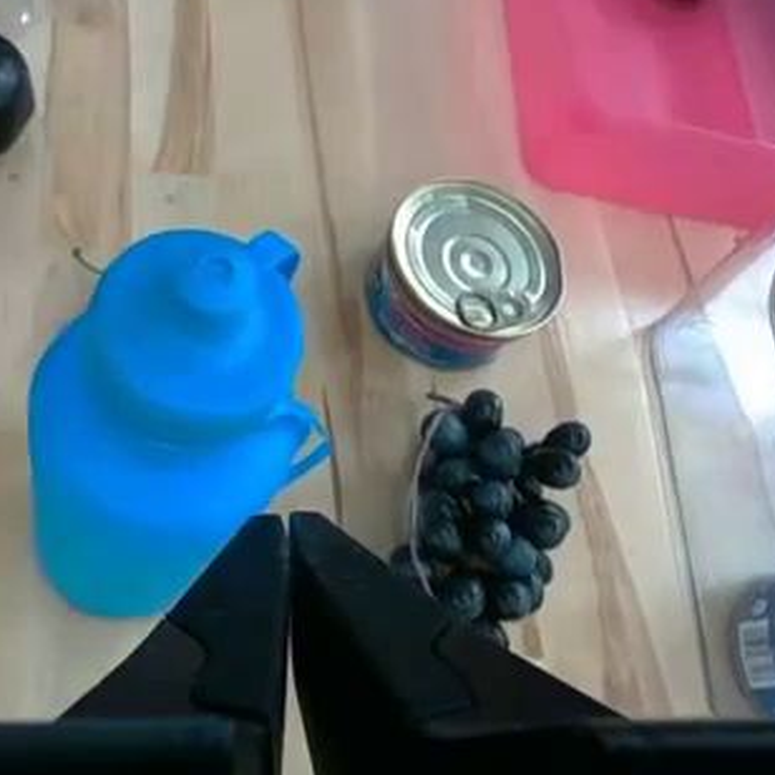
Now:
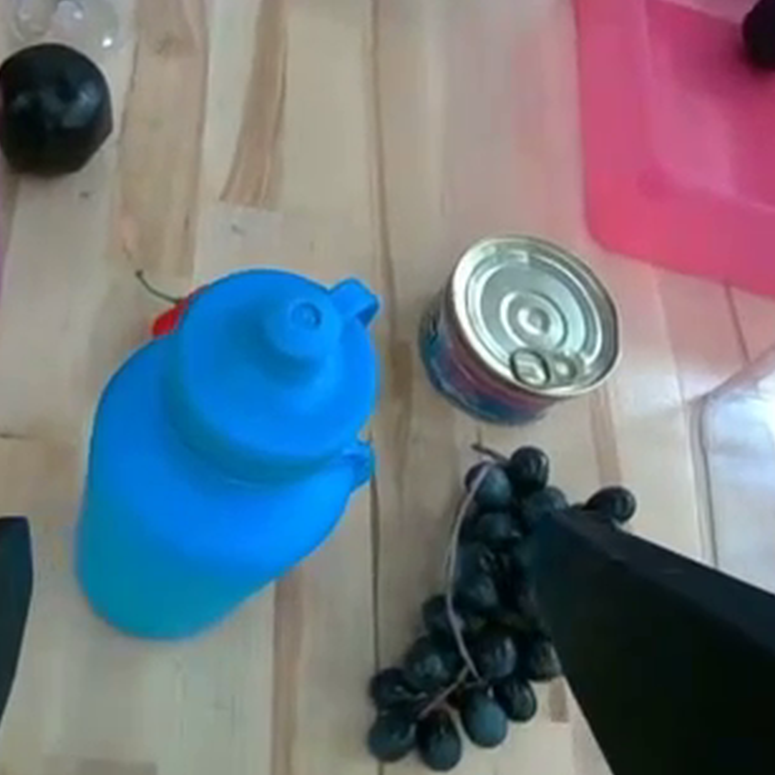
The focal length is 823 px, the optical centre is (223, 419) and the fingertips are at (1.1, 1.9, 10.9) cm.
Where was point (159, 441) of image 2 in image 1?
[95, 415]
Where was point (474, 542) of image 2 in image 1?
[433, 489]
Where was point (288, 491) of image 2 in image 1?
[226, 453]
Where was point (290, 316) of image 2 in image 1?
[202, 271]
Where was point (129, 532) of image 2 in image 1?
[79, 510]
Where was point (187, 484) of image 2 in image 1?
[127, 456]
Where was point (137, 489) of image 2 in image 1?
[80, 466]
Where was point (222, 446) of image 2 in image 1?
[151, 412]
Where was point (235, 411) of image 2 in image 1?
[158, 374]
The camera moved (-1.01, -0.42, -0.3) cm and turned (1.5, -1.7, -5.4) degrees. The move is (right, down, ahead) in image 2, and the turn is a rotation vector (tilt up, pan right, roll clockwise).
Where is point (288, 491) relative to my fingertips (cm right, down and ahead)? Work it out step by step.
Same point in image 1: (226, 453)
Lens distortion: small
Without the rotation = (226, 453) rotated by (-1.5, 1.7, 5.4) degrees = (246, 476)
Parallax in x = 246 - 288 = -42 px
Pixels from centre = 246 - 223 = 23 px
Depth = (focal length * move right - pixels from centre * move ahead) / parallax = (823 * (-1.01) - 23 * (-0.3)) / (-42) = (-831.23 - (-6.9)) / (-42) = -824.33 / (-42) = 19.6 cm
Right of the camera = (x - centre x) * depth / focal length = (288 - 223) * 19.6 / 823 = 1.5 cm
Down from the camera = (y - centre y) * depth / focal length = (491 - 419) * 19.6 / 823 = 1.7 cm
From the fingertips = (right, down, depth) - fingertips = (1.5, 1.7, 19.6) - (1.1, 1.9, 10.9) = (0.4, -0.2, 8.7) cm
Between the fingers? no
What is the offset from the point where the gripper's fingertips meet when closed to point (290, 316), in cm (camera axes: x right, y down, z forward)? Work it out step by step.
Same point in image 1: (202, 271)
Lens distortion: small
Without the rotation = (202, 271) rotated by (-1.5, 1.7, 5.4) degrees = (239, 293)
Parallax in x = 239 - 290 = -51 px
Pixels from centre = 239 - 223 = 16 px
Depth = (focal length * move right - pixels from centre * move ahead) / parallax = (823 * (-1.01) - 16 * (-0.3)) / (-51) = (-831.23 - (-4.8)) / (-51) = -826.43 / (-51) = 16.2 cm
Right of the camera = (x - centre x) * depth / focal length = (290 - 223) * 16.2 / 823 = 1.3 cm
Down from the camera = (y - centre y) * depth / focal length = (316 - 419) * 16.2 / 823 = -2.0 cm
From the fingertips = (right, down, depth) - fingertips = (1.3, -2.0, 16.2) - (1.1, 1.9, 10.9) = (0.2, -3.9, 5.3) cm
Between the fingers? no
